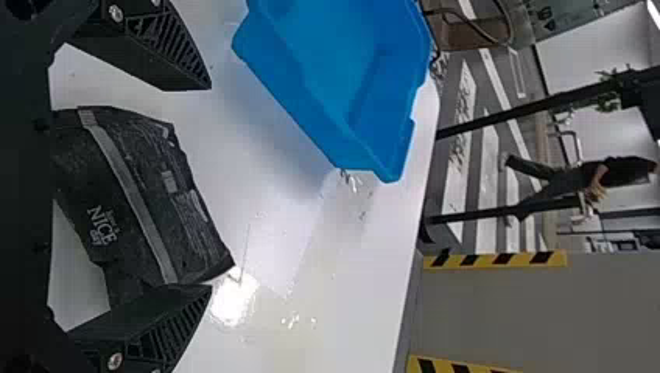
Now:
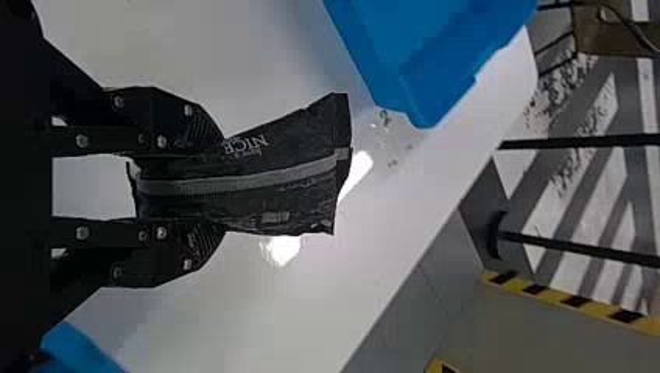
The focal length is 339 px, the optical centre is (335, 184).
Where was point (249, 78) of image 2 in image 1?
[222, 186]
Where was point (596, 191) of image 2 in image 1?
[483, 158]
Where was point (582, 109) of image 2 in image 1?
[453, 94]
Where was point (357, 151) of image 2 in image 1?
[330, 213]
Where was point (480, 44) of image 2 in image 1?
[402, 85]
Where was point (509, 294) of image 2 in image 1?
[451, 271]
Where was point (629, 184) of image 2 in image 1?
[502, 143]
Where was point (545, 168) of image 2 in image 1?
[443, 153]
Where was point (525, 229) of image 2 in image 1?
[443, 209]
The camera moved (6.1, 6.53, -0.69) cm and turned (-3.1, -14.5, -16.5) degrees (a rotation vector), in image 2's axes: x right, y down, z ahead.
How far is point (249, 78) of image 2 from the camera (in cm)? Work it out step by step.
Match in image 1: (222, 186)
Lens distortion: small
Corrected for the turn = (222, 186) rotated by (3.1, 14.5, 16.5) degrees = (317, 149)
Disparity in y = 149 - 78 = 71 px
Pixels from centre = 149 - 184 = -35 px
Depth = (focal length × move down - pixels from centre × move ahead) / disparity = (339 × 6.53 - (-35) × (-0.69)) / 71 = (2213.67 - 24.15) / 71 = 2189.52 / 71 = 30.8 cm
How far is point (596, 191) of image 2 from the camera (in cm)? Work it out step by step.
Match in image 1: (483, 158)
Lens distortion: small
Corrected for the turn = (483, 158) rotated by (3.1, 14.5, 16.5) degrees = (605, 198)
Disparity in x = 605 - 596 = 9 px, too small to triangulate
Estimated depth ≈ 319.3 cm
